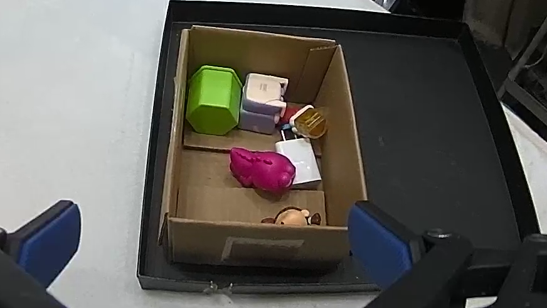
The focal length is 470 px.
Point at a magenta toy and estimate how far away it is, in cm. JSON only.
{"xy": [263, 170], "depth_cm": 40.6}
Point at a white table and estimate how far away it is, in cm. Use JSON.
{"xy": [1, 27], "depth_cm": 57.2}
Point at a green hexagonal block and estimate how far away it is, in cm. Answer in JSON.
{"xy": [212, 99], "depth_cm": 44.1}
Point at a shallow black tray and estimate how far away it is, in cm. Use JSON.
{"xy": [428, 116], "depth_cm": 51.6}
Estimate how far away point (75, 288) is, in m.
0.368
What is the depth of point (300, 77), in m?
0.478
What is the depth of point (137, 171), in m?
0.447
